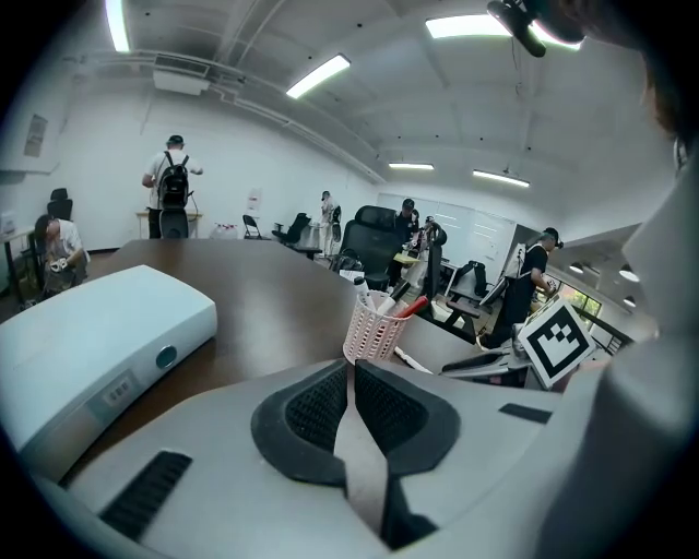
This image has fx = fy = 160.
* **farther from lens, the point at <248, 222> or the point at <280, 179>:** The point at <280, 179>
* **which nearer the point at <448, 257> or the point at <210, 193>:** The point at <210, 193>
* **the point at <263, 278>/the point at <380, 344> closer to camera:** The point at <380, 344>
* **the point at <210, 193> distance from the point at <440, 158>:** 5.94 meters
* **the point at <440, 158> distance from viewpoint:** 3.96 meters
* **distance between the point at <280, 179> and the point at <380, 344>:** 4.11 meters
